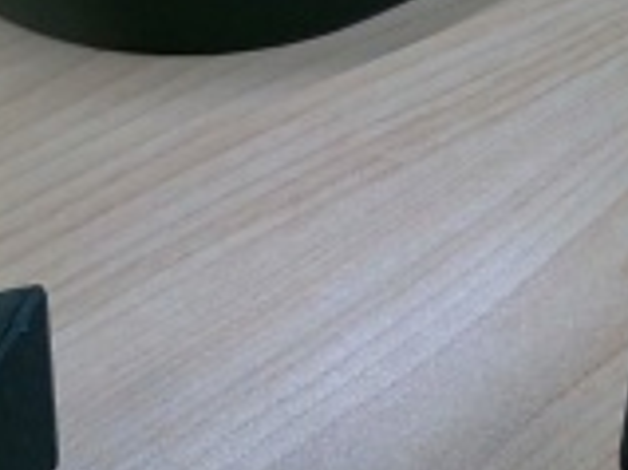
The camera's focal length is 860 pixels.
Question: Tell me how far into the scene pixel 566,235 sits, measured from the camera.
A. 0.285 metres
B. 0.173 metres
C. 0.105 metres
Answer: B

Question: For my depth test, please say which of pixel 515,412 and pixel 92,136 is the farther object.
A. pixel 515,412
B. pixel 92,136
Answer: B

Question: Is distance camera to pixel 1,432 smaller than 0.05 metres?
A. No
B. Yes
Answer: A

